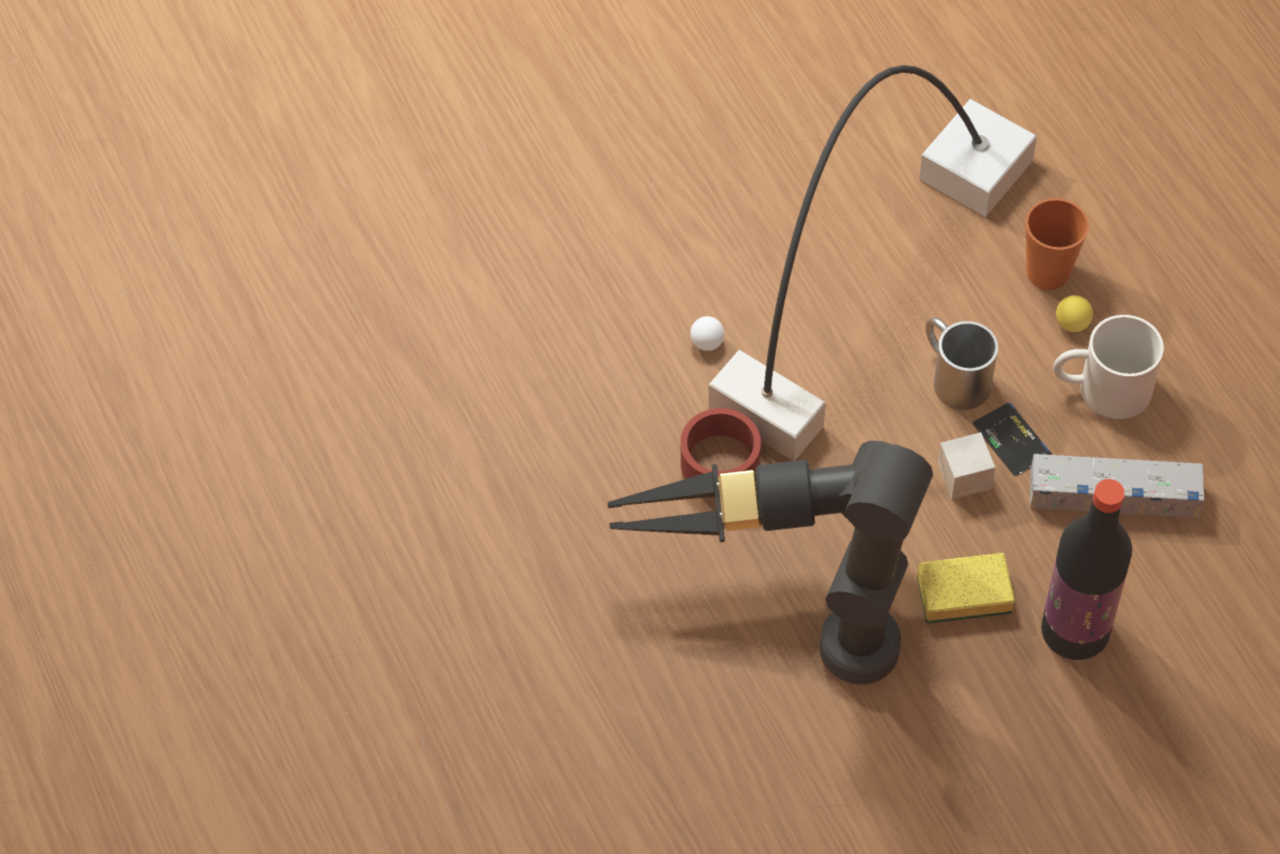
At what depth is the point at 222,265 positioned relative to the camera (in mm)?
3378

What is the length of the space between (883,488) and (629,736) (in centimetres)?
47.0

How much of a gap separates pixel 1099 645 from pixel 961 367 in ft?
1.17

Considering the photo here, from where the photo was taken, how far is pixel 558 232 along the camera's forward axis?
3.40 meters

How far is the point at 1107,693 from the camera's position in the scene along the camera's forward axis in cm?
305.9

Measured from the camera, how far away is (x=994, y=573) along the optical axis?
3106 mm

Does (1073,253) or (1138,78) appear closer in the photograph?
(1073,253)

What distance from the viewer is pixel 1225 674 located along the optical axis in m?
3.07

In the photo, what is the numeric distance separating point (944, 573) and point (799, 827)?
0.34 metres

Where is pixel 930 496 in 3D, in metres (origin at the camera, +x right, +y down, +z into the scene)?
(0.330, 0.079, 3.193)

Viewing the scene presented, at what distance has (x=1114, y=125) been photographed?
3465 millimetres

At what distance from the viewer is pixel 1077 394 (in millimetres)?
3261

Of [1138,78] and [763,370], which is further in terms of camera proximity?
[1138,78]

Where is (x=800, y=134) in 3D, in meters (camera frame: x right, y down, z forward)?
(0.198, -0.361, 3.466)

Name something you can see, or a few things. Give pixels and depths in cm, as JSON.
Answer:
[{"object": "cup", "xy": [1053, 241], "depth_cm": 334.1}, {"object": "sponge", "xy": [965, 588], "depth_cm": 309.7}]

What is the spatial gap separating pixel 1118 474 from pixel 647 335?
57.5 cm

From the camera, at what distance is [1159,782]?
3003mm

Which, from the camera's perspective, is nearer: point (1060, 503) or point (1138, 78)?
point (1060, 503)
